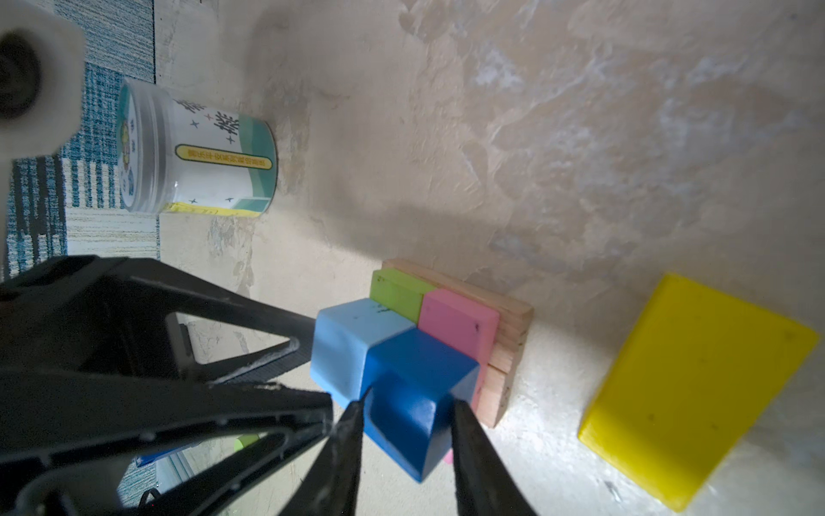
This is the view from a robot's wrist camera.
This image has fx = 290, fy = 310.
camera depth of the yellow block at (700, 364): 8.2 cm
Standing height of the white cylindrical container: 8.7 cm
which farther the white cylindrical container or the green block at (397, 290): the white cylindrical container
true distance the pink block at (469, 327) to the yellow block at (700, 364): 6.6 cm
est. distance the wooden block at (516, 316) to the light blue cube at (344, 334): 6.6 cm
